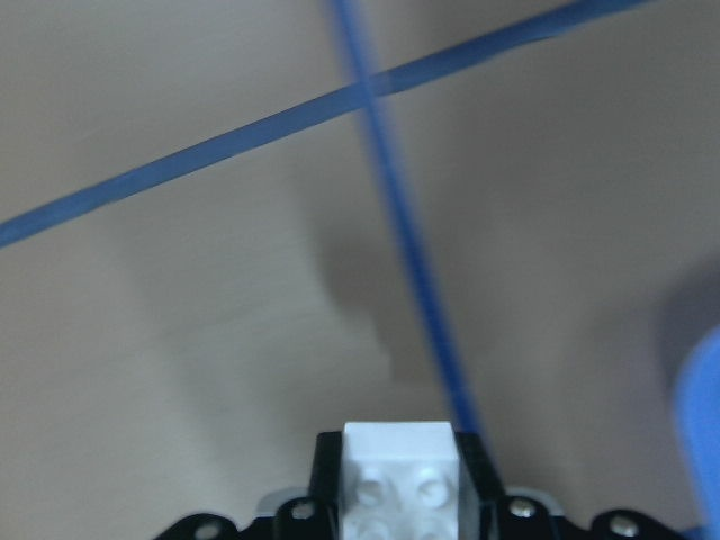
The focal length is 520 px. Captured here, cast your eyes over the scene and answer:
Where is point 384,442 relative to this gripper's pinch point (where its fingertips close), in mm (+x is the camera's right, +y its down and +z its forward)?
(-6, -9, -11)

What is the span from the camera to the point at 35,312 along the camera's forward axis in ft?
0.847

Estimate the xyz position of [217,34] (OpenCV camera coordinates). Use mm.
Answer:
(-65, -106, 232)

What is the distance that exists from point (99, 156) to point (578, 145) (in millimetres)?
218

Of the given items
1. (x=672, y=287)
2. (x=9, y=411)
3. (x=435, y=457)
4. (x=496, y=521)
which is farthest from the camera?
(x=9, y=411)

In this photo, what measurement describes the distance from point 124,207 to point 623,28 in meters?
0.238

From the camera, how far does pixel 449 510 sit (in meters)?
0.143

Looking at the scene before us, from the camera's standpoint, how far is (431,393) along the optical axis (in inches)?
9.75

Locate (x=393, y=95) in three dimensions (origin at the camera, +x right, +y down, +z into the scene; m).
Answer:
(0.013, -0.079, 0.232)

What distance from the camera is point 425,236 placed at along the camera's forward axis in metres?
0.239

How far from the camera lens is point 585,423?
0.242 metres

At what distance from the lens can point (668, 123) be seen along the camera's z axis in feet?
0.744

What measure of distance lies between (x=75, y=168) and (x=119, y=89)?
0.140ft

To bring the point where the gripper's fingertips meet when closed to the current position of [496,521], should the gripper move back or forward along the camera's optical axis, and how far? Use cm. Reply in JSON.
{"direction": "back", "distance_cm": 5.0}

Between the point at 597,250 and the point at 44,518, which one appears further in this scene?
the point at 44,518

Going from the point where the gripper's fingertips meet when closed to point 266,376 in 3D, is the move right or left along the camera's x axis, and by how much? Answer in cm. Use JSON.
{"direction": "left", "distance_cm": 6.0}

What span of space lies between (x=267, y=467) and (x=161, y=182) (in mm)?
148

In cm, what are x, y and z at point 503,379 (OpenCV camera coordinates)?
(6.5, 5.0, 24.2)

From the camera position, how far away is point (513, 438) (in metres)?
0.246

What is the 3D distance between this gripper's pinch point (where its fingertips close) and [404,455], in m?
0.017

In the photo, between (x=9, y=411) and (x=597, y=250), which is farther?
(x=9, y=411)

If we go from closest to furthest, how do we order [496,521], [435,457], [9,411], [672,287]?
[496,521] < [435,457] < [672,287] < [9,411]

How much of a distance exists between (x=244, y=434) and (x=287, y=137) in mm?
146

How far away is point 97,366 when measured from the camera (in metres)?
0.260

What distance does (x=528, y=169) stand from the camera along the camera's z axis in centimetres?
23.2

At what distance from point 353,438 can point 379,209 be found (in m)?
0.117

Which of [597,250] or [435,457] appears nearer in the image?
[435,457]
